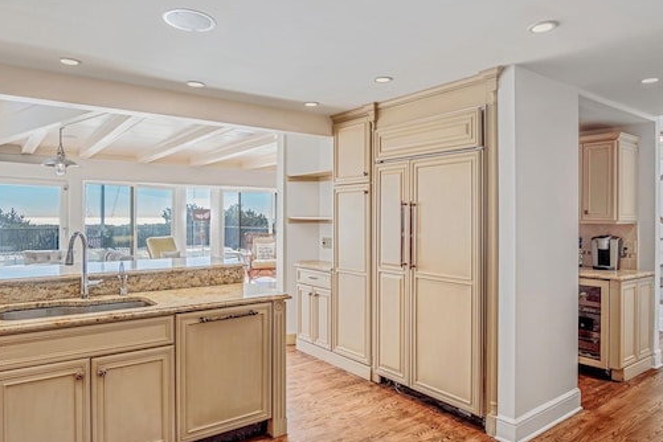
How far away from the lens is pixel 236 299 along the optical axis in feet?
9.56

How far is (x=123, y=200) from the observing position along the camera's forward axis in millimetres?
8841

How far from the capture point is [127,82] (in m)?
3.33

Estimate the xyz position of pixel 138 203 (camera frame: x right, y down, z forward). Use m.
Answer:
(-3.65, -0.34, 9.01)

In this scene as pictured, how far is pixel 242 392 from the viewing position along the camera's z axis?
295 cm

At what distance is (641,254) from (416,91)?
2.81 m

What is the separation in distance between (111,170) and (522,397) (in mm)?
7789

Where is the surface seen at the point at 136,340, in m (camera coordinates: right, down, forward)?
(-1.06, 0.65, 2.59)

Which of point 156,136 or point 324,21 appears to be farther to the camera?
point 156,136

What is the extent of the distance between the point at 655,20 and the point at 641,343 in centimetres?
316

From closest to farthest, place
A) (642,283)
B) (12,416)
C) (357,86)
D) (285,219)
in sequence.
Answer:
(12,416)
(357,86)
(642,283)
(285,219)

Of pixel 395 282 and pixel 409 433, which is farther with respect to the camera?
pixel 395 282

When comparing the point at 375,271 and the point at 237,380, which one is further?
the point at 375,271

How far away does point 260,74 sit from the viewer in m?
3.18

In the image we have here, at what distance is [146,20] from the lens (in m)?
2.31

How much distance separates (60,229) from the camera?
811 centimetres

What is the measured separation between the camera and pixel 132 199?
352 inches

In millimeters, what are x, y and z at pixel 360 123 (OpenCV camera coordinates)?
(260, -861, 4155)

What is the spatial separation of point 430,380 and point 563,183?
1727 millimetres

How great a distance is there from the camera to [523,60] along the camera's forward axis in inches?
112

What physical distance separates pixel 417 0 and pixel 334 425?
266cm

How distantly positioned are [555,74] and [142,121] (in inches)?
169

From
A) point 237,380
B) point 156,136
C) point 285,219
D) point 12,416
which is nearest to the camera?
point 12,416
